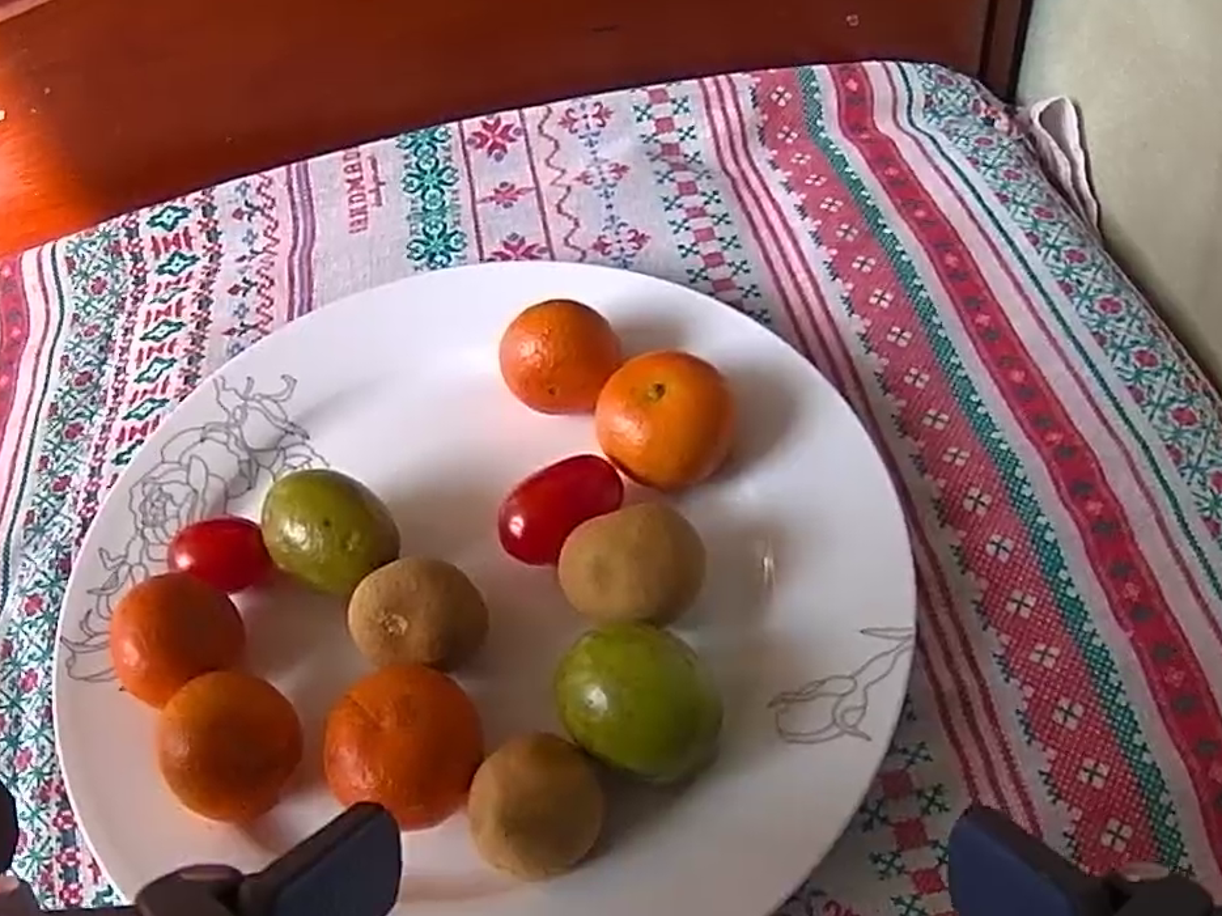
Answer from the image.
If a horizontal line sweeps down the photo from its top edge, which would it touch first, the green fruit located at [639, 704] or the red cherry tomato located at [581, 486]?
the red cherry tomato
For the longest reach from an image edge to the white plate located at [385, 385], should the arm enter from the right or left edge?
right
